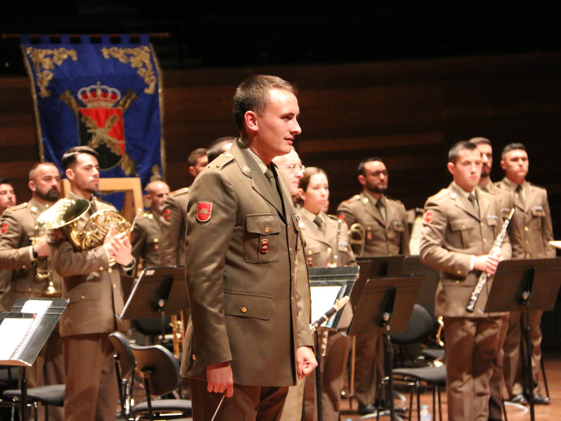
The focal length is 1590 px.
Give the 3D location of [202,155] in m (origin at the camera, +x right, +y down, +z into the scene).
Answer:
(-0.59, -0.42, 12.12)

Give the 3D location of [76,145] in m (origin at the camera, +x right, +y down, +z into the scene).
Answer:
(-2.11, -0.67, 16.45)

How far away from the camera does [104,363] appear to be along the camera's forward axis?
365 inches

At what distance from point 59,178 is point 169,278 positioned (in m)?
2.33

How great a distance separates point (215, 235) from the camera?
512 cm

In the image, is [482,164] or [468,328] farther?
[482,164]

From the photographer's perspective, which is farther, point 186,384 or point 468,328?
point 186,384

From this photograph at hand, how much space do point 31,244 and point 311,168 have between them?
1.94 m

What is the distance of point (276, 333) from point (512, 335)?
776cm

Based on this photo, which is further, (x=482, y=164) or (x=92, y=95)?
(x=92, y=95)

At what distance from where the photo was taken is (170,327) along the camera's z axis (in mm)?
14197

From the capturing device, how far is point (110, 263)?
8915mm

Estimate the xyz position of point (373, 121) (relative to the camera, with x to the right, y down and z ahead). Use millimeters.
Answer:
(1068, -1023, 18343)

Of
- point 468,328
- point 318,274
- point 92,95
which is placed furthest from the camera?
point 92,95

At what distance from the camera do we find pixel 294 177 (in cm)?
832

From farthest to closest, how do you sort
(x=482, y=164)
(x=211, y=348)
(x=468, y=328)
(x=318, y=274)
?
1. (x=482, y=164)
2. (x=468, y=328)
3. (x=318, y=274)
4. (x=211, y=348)

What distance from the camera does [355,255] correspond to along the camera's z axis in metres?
14.9

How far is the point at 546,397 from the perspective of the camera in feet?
42.7

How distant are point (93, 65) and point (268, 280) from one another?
11496 millimetres

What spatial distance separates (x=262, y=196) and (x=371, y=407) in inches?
303

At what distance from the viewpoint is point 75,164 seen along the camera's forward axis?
9280mm

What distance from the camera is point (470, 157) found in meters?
10.5

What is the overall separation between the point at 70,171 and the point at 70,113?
713 centimetres
